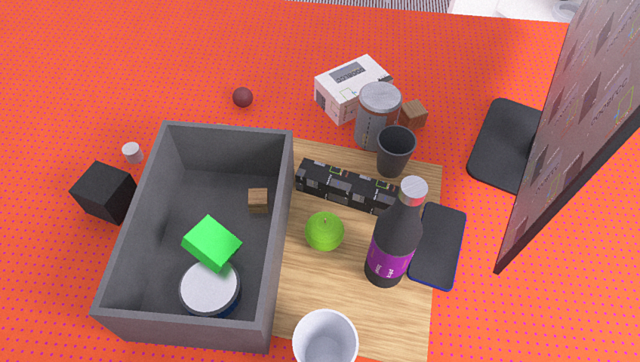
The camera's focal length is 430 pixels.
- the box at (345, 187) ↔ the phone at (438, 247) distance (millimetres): 173
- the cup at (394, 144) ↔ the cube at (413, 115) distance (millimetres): 81
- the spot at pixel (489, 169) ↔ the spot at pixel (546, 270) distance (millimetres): 192
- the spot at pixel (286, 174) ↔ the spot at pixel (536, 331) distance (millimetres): 423
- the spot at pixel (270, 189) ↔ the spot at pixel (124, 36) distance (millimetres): 532
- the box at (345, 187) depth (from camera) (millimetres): 693
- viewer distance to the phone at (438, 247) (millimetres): 680
